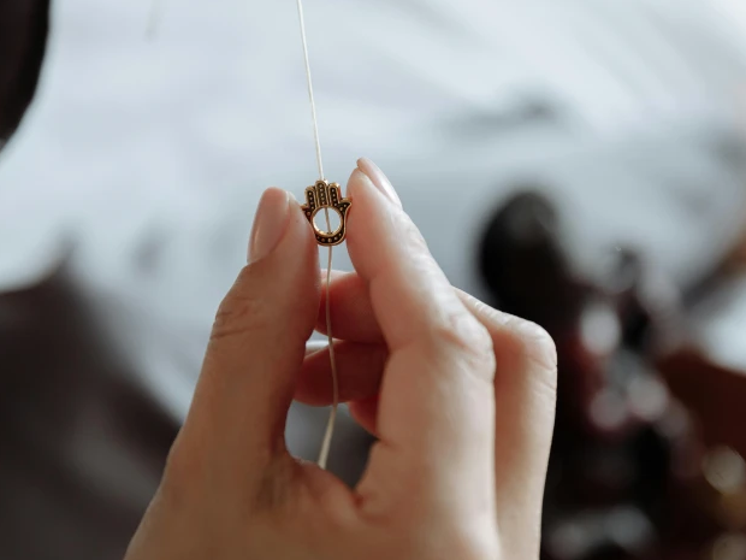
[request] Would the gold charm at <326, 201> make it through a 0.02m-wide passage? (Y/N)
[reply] Y
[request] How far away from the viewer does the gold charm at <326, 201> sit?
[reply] Around 7.0in.
